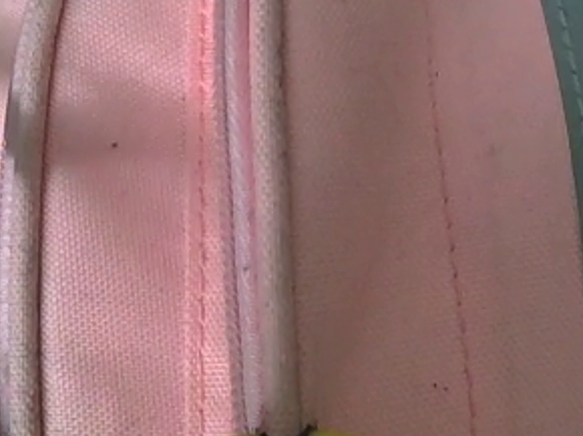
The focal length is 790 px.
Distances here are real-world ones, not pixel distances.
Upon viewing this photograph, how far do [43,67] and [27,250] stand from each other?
0.090 feet

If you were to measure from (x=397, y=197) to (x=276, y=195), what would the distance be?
26 mm

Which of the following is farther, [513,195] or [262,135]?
[513,195]

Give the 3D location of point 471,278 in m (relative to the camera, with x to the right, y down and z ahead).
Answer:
(0.028, 0.009, 0.125)

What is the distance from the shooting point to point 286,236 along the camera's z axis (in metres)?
0.102

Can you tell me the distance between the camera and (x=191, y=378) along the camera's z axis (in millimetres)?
111

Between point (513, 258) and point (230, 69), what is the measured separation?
5.5cm

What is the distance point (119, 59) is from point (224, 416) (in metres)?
0.055

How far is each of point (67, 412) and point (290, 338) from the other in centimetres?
3.5

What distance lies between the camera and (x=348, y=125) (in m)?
0.114

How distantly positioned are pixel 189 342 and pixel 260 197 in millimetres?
25

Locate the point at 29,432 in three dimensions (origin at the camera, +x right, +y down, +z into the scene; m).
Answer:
(-0.036, 0.029, 0.107)

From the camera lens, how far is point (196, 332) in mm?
112

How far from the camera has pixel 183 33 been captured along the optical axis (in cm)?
11.9

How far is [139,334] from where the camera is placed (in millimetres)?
112

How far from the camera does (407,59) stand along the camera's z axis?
4.88 inches

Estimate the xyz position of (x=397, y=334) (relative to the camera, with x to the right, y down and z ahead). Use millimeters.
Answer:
(16, 17, 118)

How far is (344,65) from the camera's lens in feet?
0.378

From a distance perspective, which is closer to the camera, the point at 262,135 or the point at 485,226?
the point at 262,135

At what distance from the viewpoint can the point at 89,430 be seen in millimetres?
109
